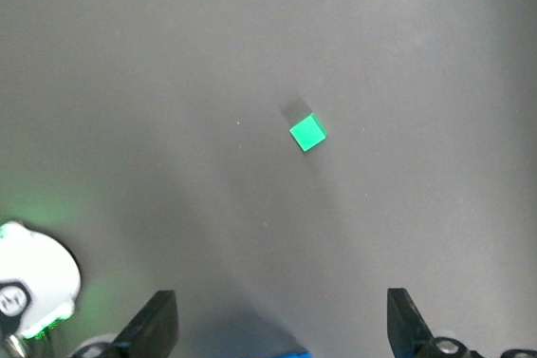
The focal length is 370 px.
The green cube lies roughly 14.4 inches from the fingertips.
